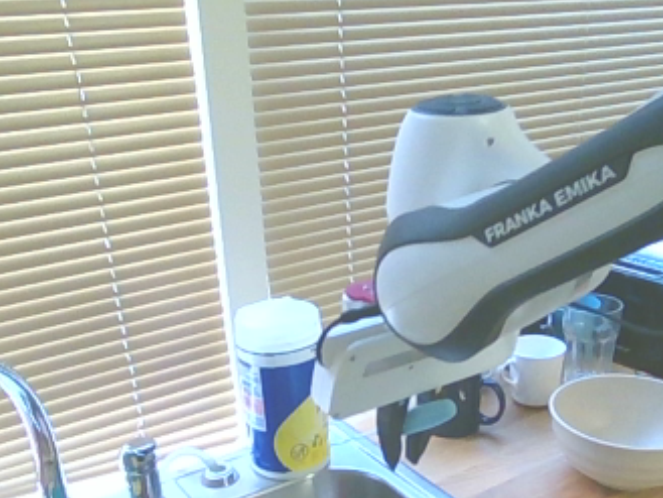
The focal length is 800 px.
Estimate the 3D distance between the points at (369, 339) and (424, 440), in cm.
16.2
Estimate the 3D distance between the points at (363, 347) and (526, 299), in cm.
20.3
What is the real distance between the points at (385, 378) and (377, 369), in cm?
1.4
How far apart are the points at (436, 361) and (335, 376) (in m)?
0.103
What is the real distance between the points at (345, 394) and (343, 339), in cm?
4.9
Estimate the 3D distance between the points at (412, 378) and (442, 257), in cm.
22.7
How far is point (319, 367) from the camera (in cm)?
66.0
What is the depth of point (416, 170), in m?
0.576
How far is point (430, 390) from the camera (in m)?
0.726
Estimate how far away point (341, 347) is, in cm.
63.7
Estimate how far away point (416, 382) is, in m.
0.699
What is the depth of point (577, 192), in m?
0.417
